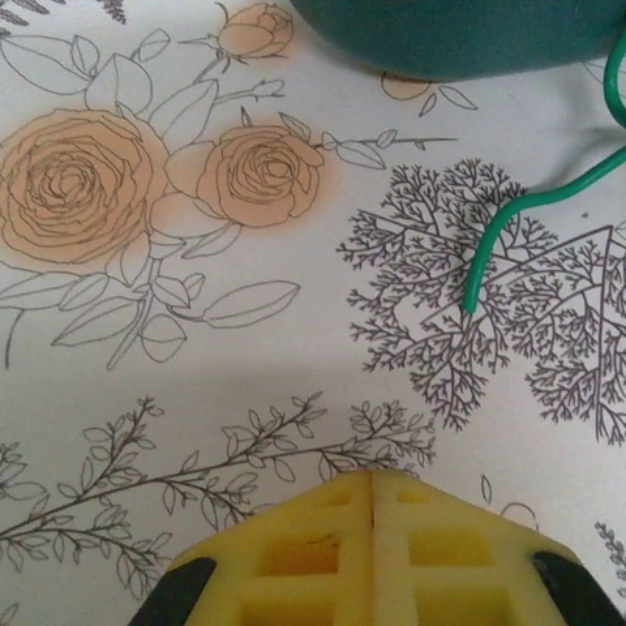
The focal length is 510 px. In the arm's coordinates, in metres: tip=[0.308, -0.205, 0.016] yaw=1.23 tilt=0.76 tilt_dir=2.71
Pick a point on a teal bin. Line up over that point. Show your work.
Teal bin: at (433, 39)
Where the gripper would land: (373, 499)
Offset right in the image ≈ 0.013 m
Offset up in the image ≈ 0.088 m
Image right, in the arm's axes = (cos(yaw), sin(yaw)) = (cos(1.23), sin(1.23)) = (0.334, 0.942)
Image up, in the arm's axes = (-sin(yaw), cos(yaw)) = (-0.942, 0.334)
Move = offset right * image right + offset up * image up = 0.013 * (0.334, 0.942) + 0.088 * (-0.942, 0.334) = (-0.079, 0.042) m
Goal = tip + move = (0.308, -0.205) + (-0.079, 0.042) = (0.229, -0.163) m
Length of the move = sqrt((-0.079)^2 + 0.042^2) = 0.089 m
Lined up before the move (within 0.02 m)? 0.089 >= 0.02, so no
